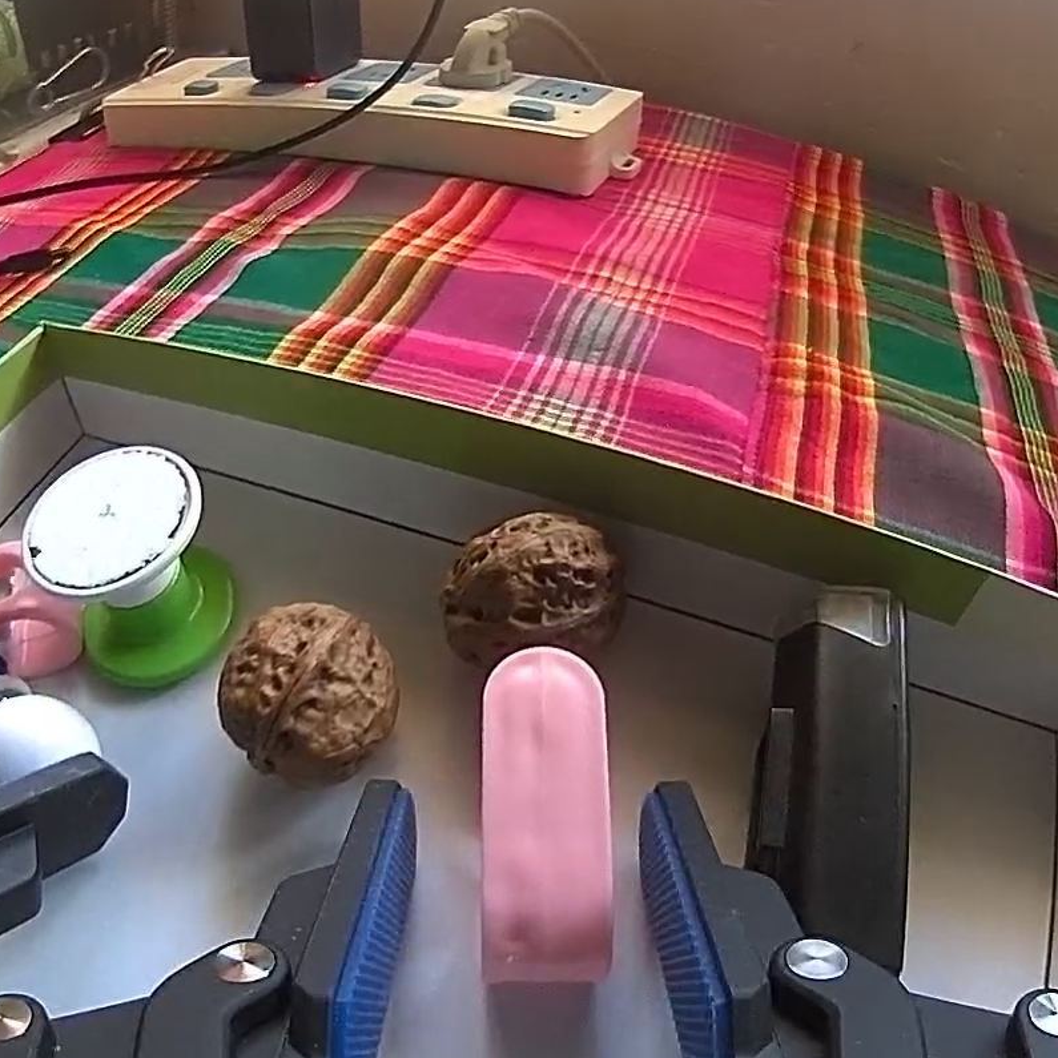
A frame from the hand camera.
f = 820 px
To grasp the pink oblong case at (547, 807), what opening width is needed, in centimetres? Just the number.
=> 1.7
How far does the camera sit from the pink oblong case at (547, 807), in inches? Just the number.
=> 4.2
